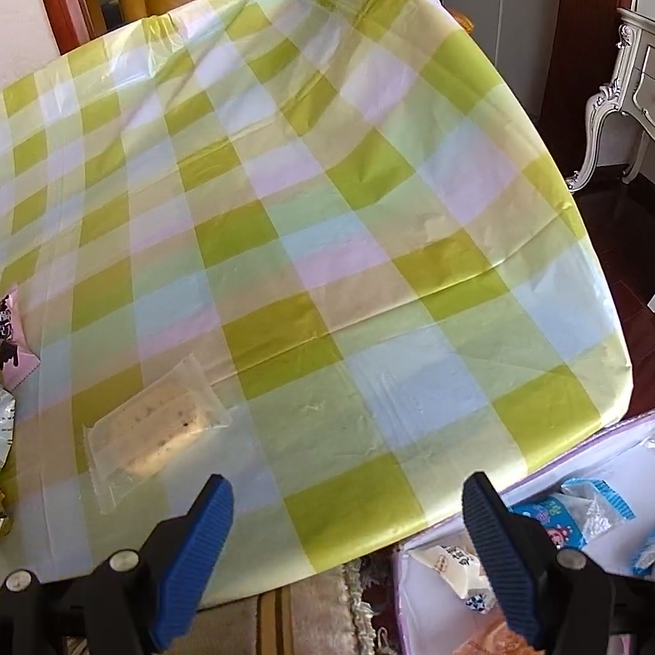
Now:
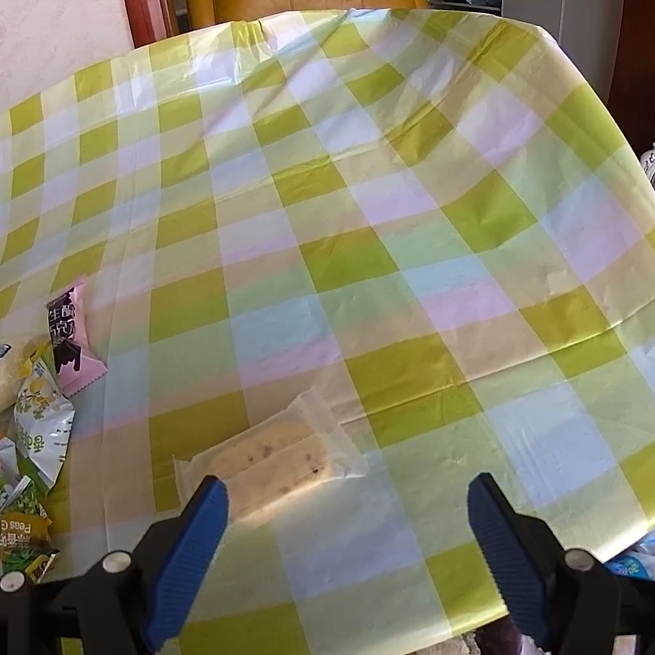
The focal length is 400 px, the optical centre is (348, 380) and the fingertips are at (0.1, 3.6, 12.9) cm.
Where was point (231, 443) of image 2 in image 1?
[123, 408]
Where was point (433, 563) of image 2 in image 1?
[290, 502]
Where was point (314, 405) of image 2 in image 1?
[191, 369]
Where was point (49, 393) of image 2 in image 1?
out of view
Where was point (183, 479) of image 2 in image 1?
[88, 443]
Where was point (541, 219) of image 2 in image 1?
[419, 168]
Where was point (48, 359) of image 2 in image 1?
out of view
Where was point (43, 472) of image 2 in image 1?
out of view
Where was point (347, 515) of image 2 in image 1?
[217, 462]
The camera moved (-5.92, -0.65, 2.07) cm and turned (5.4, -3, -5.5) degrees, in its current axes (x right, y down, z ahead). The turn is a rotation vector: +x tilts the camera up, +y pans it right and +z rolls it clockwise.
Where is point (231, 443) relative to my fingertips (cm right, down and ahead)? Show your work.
Same point in image 1: (123, 408)
Lens distortion: too large to triangulate
Estimated depth ≈ 17.0 cm
Right of the camera ≈ -5.2 cm
Down from the camera ≈ 2.8 cm
From the fingertips = (right, down, depth) − fingertips = (-5.2, 2.8, 17.0) − (0.1, 3.6, 12.9) = (-5.3, -0.8, 4.1) cm
Would the fingertips close on that exact spot? no
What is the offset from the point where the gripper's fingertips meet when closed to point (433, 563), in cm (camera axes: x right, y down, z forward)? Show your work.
Same point in image 1: (290, 502)
Lens distortion: too large to triangulate
Estimated depth ≈ 15.2 cm
Right of the camera ≈ 3.5 cm
Down from the camera ≈ 7.7 cm
From the fingertips = (right, down, depth) − fingertips = (3.5, 7.7, 15.2) − (0.1, 3.6, 12.9) = (3.4, 4.1, 2.3) cm
Would the fingertips close on that exact spot? no
